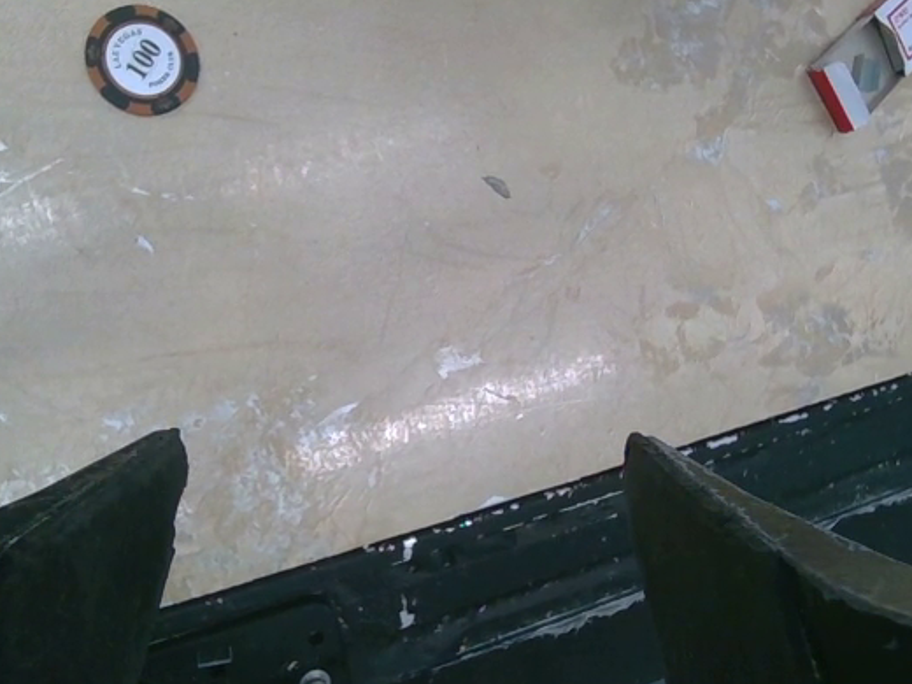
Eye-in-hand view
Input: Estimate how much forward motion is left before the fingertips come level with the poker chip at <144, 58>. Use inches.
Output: Approx. 7.0 in
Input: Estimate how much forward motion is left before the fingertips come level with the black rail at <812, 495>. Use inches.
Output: Approx. 4.6 in
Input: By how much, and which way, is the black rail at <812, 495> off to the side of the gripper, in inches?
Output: Right 8.0 in
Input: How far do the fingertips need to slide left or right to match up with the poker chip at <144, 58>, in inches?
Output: Left 4.1 in
